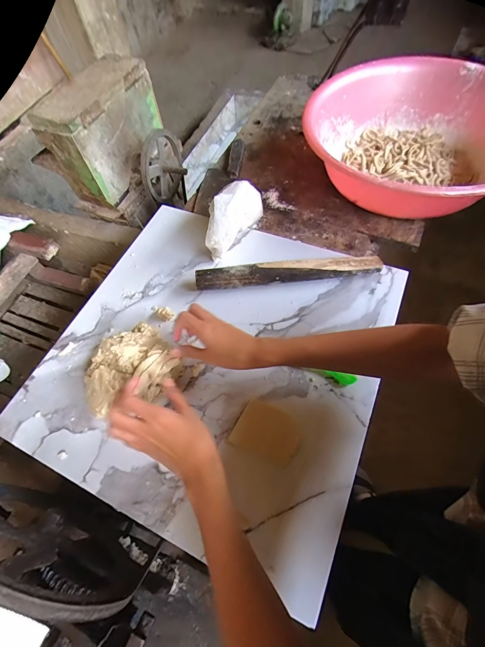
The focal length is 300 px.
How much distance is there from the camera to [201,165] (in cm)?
195.2

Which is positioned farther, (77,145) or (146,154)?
(146,154)

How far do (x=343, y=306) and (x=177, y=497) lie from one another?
0.37 m

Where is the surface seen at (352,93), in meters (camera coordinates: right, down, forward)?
(0.235, -0.489, 0.641)

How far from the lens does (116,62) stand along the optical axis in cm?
84.0

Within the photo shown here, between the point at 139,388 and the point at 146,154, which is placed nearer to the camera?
the point at 139,388

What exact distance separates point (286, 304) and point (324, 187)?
0.30m

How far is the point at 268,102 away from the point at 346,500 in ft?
3.06

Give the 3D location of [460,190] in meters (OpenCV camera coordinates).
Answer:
(0.319, -0.194, 0.441)

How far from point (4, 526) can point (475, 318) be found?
0.55 metres

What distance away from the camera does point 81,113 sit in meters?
0.72

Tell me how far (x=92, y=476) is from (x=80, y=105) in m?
0.82

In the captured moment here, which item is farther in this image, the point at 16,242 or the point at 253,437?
the point at 16,242

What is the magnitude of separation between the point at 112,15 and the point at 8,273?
1332mm

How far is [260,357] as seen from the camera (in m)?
0.36

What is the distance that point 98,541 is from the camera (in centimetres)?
43.9

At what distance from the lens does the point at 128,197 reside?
3.075 ft

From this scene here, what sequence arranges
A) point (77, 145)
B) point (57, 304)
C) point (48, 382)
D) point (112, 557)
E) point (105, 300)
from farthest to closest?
point (57, 304)
point (77, 145)
point (105, 300)
point (48, 382)
point (112, 557)

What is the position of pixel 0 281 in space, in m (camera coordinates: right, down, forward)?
(-0.707, -0.122, 0.882)

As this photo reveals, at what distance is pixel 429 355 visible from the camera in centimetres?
31.3

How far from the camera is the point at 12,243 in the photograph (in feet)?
2.73

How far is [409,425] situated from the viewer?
119.2 cm

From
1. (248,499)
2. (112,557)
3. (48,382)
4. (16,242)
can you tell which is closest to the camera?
(248,499)
